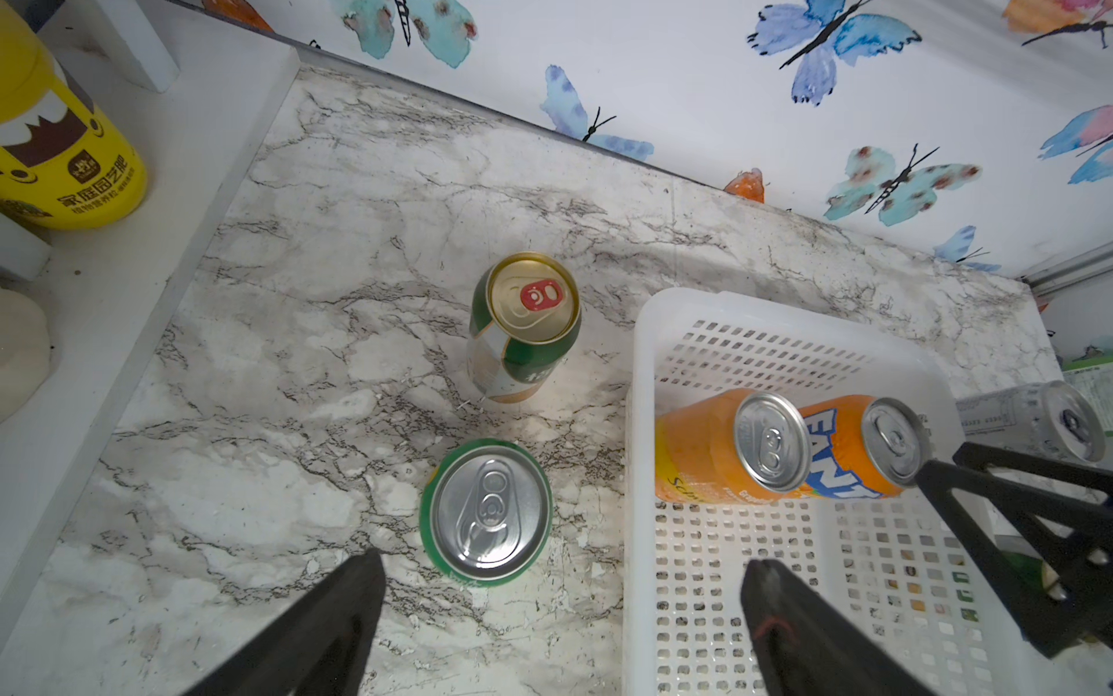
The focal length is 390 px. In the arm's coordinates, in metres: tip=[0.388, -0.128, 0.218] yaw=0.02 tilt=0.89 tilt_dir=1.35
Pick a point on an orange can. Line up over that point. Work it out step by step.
Orange can: pixel (732, 443)
Where the gripper would land: (505, 553)
Offset right in the image ≈ 0.120 m
Offset up in the image ≈ 0.050 m
Image right, in the arm's axes = (cos(yaw), sin(yaw)) = (cos(0.02), sin(0.02)) = (1.000, 0.020)
Image up, in the arm's axes = (-sin(yaw), cos(yaw)) = (-0.020, 1.000)
Move = offset right · image right + offset up · image up = 0.120 · (1.000, 0.020) + 0.050 · (-0.020, 1.000) = (0.119, 0.052) m
Target = tip + move = (0.388, -0.128) + (0.119, 0.052) = (0.507, -0.076) m
Distance to move = √(0.119² + 0.052²) = 0.130 m
Already lined up (within 0.02 m)? 0.130 ≥ 0.02, so no
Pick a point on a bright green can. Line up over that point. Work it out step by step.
Bright green can: pixel (488, 494)
Where the gripper would land: (505, 553)
Offset right in the image ≈ -0.010 m
Offset up in the image ≈ 0.023 m
Image right, in the arm's axes = (cos(yaw), sin(yaw)) = (cos(0.02), sin(0.02)) = (1.000, 0.020)
Image up, in the arm's axes = (-sin(yaw), cos(yaw)) = (-0.020, 1.000)
Move = offset right · image right + offset up · image up = -0.010 · (1.000, 0.020) + 0.023 · (-0.020, 1.000) = (-0.010, 0.023) m
Target = tip + move = (0.388, -0.128) + (-0.010, 0.023) = (0.378, -0.105) m
Distance to move = √((-0.010)² + 0.023²) = 0.025 m
Already lined up (within 0.02 m)? 0.025 ≥ 0.02, so no
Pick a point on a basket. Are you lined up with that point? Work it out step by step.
Basket: pixel (879, 557)
Where the gripper would land: (505, 553)
Offset right in the image ≈ 0.302 m
Offset up in the image ≈ -0.010 m
Image right, in the arm's axes = (cos(yaw), sin(yaw)) = (cos(0.02), sin(0.02)) = (1.000, 0.020)
Image up, in the arm's axes = (-sin(yaw), cos(yaw)) = (-0.020, 1.000)
Move = offset right · image right + offset up · image up = 0.302 · (1.000, 0.020) + (-0.010) · (-0.020, 1.000) = (0.302, -0.004) m
Target = tip + move = (0.388, -0.128) + (0.302, -0.004) = (0.690, -0.132) m
Distance to move = √(0.302² + (-0.004)²) = 0.302 m
Lined up (within 0.02 m)? 0.302 ≥ 0.02, so no
